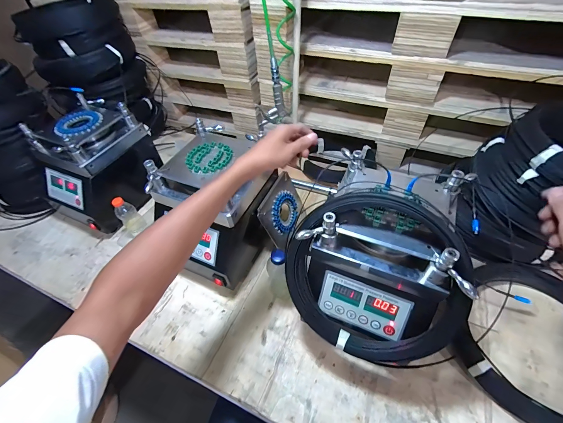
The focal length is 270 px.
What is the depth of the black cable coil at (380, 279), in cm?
43.4
